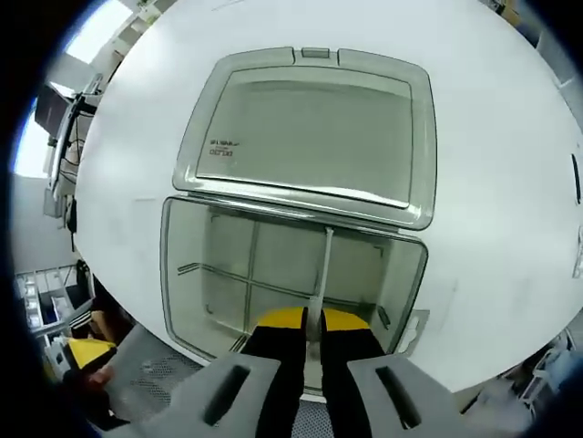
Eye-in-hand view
Prompt: Distance of point column 424, row 161 from the lens? Use cm. Roughly is fine. Say it as you would aloud.
Response: nine centimetres

Prompt: What is the depth value of point column 365, row 297? Use cm. Roughly is fine. Say it as you would aloud.
Response: thirteen centimetres

Prompt: Range to point column 229, row 312? Use cm. Roughly is fine. Say it as you would aloud.
Response: fifteen centimetres

Prompt: Tell me the distance from the viewpoint to point column 457, row 138. Use cm. Roughly is fine. Say it as you would aloud.
Response: twelve centimetres

Prompt: Point column 225, row 112 and point column 215, row 297: which of them is farther from the lens?
Response: point column 215, row 297

Prompt: What is the direct line distance between point column 424, row 161 and point column 229, row 312? Use cm. Roughly is fine. Say it as you would aloud.
Response: nineteen centimetres

Prompt: Is the separation between point column 214, row 263 and the camera under 7.9 centimetres?
Response: no

Prompt: Could you tell me how far apart point column 457, row 138 and point column 214, row 263 really are? Use cm. Roughly is fine. Say it as you would aloud.
Response: twenty-four centimetres

